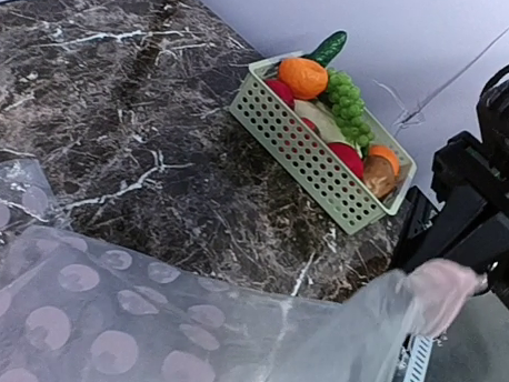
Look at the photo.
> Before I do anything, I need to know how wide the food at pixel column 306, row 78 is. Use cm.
Looks like 7.3 centimetres.
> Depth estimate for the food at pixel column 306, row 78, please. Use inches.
I'd estimate 21.8 inches.
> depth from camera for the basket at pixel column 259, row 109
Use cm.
Close to 52.6 centimetres.
